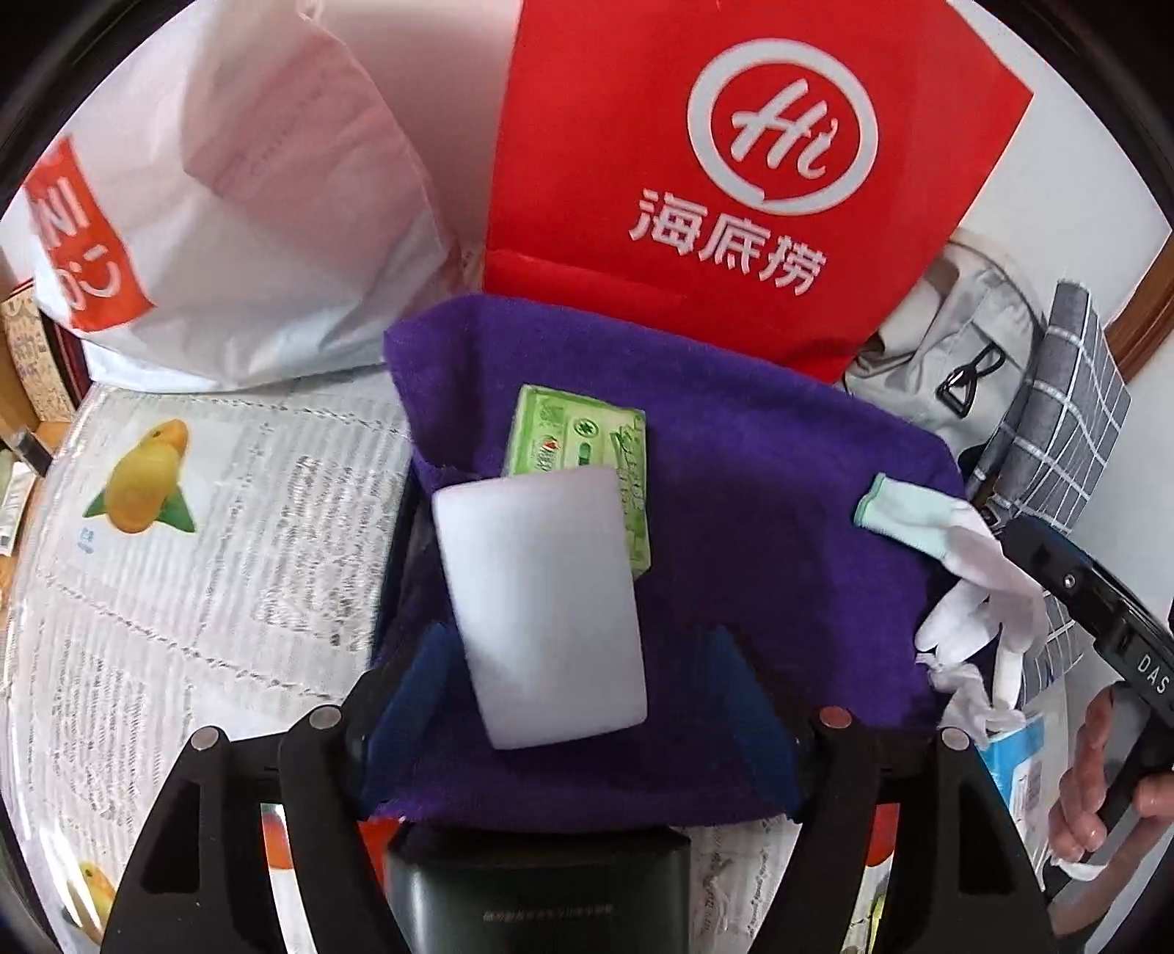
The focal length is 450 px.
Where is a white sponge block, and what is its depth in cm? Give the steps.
Position in the image: (532, 548)
Edge pixels: (456, 620), (633, 594)
Size in pixels = √((633 − 456)² + (620 − 594)²) = 179 px
Real size ≈ 4.8 cm
Depth = focal length × real size ÷ size in pixels = 450 × 4.8 ÷ 179 = 12.1 cm
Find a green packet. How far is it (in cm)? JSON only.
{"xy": [560, 428], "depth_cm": 17.0}
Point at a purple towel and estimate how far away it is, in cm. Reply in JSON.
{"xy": [764, 459], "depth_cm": 23.3}
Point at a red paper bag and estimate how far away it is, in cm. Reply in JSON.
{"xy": [748, 177], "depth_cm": 14.3}
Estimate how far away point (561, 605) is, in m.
0.117
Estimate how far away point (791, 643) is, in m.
0.186
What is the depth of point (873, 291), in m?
0.184
